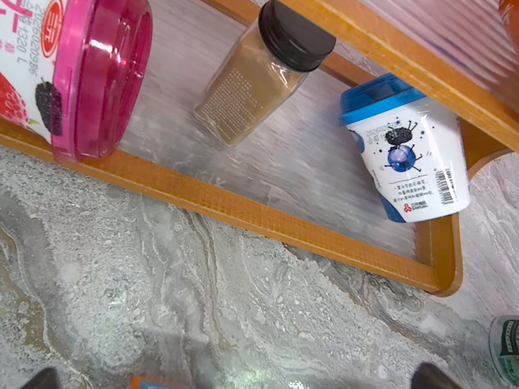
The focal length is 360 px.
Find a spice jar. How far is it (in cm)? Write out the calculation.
Position in the image: (283, 46)
Opposite edges: (229, 53), (287, 96)
Span in pixels = sqrt((287 - 229)^2 + (96 - 53)^2) = 72 px
True span: about 4.0 cm
Depth = focal length * true span / span in pixels = 360 * 4.0 / 72 = 20.0 cm
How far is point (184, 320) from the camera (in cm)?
23.9
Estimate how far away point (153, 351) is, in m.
0.225
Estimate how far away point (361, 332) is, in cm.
30.2
